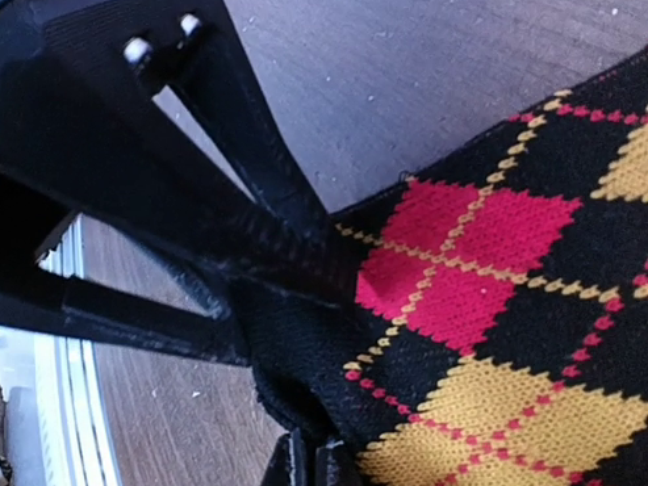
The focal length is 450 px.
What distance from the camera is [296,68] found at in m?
0.149

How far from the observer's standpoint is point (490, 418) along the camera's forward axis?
7.2 centimetres

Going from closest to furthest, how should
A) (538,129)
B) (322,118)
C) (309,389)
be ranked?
1. (538,129)
2. (309,389)
3. (322,118)

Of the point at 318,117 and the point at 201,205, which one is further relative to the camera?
the point at 318,117

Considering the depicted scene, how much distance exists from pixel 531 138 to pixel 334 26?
0.090 meters

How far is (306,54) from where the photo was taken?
147 mm

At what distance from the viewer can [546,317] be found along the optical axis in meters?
0.070

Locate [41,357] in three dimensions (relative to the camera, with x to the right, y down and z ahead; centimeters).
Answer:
(-23.5, 10.1, 31.5)

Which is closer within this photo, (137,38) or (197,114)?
(137,38)

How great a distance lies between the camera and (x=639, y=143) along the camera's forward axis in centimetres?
6.2

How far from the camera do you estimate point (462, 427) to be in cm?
7.5

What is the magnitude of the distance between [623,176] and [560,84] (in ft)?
0.091

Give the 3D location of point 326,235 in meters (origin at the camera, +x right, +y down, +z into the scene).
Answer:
(0.001, -0.002, 0.097)

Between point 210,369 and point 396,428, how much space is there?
79mm

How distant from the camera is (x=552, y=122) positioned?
75 millimetres

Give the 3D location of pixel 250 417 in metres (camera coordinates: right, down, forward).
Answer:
(-0.021, 0.052, 0.124)

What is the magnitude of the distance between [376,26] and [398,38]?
12mm

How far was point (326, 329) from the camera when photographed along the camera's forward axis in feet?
0.331

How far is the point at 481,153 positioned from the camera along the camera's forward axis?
8.5 cm

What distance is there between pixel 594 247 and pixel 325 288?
2.03 inches

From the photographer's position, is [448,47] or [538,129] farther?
[448,47]

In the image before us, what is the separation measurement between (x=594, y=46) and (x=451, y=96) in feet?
0.121

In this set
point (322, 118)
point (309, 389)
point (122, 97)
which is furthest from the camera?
point (322, 118)
